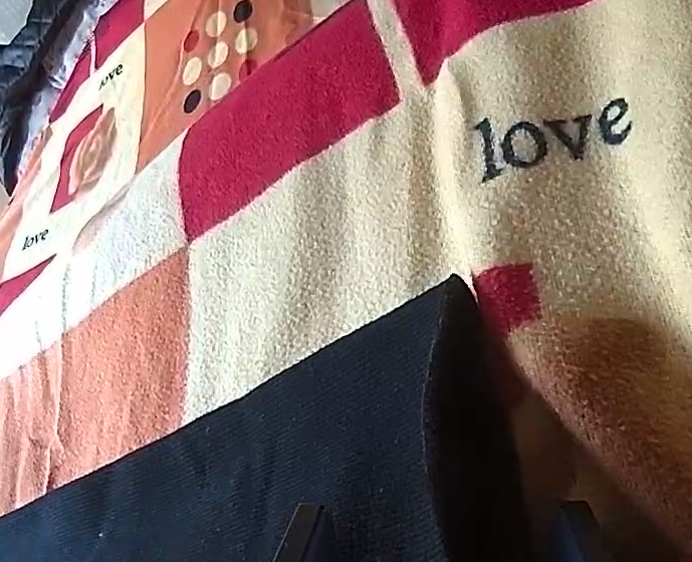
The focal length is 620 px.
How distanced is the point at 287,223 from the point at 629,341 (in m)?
0.16

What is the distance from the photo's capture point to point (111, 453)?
0.876ft

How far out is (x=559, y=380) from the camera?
0.13 meters

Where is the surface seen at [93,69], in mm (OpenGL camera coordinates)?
(-409, 346, -897)

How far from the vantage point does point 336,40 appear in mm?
272

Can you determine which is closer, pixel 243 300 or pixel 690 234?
pixel 690 234

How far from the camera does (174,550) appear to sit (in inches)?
7.07

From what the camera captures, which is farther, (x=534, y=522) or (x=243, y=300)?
(x=243, y=300)

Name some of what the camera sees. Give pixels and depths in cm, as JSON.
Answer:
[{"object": "pants", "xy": [228, 508], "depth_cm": 17.5}]

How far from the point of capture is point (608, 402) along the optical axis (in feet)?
0.39

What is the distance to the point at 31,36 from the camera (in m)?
0.97

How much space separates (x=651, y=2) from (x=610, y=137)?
0.06 metres

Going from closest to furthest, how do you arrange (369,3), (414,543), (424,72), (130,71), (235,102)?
1. (414,543)
2. (424,72)
3. (369,3)
4. (235,102)
5. (130,71)

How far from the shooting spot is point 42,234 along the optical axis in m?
0.77

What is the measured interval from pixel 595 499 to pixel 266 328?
0.15 meters

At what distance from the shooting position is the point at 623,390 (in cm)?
11.9

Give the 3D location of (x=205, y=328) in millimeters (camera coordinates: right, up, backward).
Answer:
(-61, -20, -264)

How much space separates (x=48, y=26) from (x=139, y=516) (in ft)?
3.42
